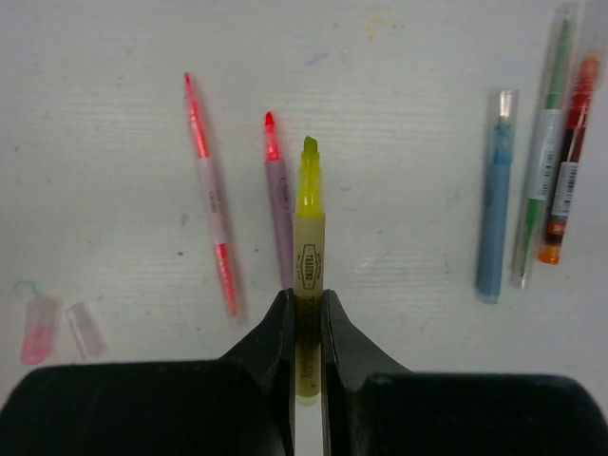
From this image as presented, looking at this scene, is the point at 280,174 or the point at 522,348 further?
the point at 522,348

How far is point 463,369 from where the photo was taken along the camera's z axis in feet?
0.758

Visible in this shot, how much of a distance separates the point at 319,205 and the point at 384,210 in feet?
0.312

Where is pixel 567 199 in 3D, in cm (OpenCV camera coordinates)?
(14.2, -1.9, 20.5)

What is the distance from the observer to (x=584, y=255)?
0.716 feet

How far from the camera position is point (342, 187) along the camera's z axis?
21.2 centimetres

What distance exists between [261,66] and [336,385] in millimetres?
180

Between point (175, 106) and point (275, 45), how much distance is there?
0.064m

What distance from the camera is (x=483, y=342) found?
228mm

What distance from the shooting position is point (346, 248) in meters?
0.218

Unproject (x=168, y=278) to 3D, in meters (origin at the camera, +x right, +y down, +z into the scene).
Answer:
(-0.085, 0.027, 0.221)

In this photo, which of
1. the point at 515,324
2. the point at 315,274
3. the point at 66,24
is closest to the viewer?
the point at 315,274

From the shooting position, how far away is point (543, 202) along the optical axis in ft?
0.677

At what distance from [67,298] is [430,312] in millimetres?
220

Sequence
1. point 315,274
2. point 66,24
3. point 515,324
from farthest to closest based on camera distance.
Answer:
point 515,324 > point 66,24 > point 315,274

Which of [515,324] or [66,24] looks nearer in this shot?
[66,24]

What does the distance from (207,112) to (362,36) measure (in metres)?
0.093

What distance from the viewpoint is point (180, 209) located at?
8.44 inches

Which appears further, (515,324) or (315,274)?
(515,324)

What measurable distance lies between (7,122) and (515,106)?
0.281 metres

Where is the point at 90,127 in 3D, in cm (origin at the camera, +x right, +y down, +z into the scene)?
(-12.3, -5.9, 20.6)

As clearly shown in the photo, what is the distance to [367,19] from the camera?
19.6 cm

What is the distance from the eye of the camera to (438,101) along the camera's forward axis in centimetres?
20.4
